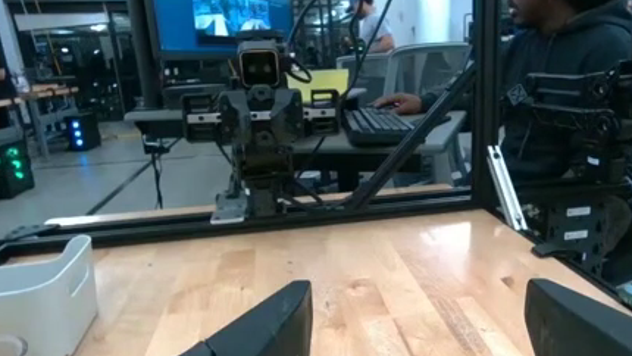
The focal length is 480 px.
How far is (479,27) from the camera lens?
70.9cm

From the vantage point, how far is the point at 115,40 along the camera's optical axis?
16.343 ft

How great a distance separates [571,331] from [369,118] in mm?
1073

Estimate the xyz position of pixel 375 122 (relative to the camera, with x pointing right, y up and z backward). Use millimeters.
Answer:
(138, 124, -1086)

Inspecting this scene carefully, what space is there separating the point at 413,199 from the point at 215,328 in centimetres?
43.8

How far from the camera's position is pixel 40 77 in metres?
4.904

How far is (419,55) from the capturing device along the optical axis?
1.873 m

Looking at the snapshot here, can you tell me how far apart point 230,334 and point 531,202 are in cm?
79.9

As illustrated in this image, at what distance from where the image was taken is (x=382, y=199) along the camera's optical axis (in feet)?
2.643

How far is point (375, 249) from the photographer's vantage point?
643 millimetres

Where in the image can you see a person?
(560, 31)

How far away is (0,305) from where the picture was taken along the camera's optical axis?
0.408 meters

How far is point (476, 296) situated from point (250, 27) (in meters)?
1.105

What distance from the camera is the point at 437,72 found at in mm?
1886

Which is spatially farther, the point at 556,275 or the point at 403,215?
the point at 403,215

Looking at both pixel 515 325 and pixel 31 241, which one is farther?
pixel 31 241

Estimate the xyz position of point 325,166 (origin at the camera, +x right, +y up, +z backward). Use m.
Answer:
(0.024, 0.023, -1.061)

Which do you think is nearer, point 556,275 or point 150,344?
point 150,344
